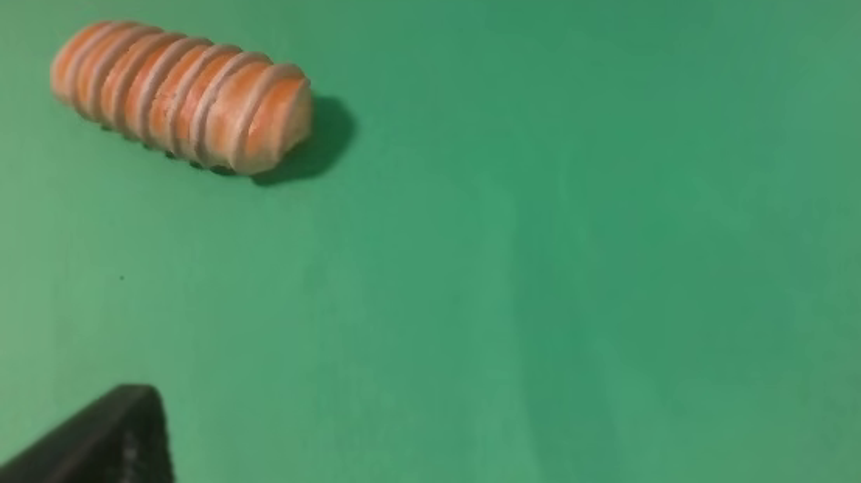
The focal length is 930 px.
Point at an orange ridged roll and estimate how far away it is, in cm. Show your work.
Position in the image: (212, 104)
Edge pixels: (57, 57), (310, 133)
Apparent span = sqrt((310 - 57)^2 + (133 - 57)^2) = 264 px
Actual span ≈ 13.7 cm
Distance = focal length * actual span / apparent span = 930 * 13.7 / 264 = 48.3 cm
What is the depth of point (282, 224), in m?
0.444
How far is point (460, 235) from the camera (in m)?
0.428
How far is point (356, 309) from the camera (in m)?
0.409
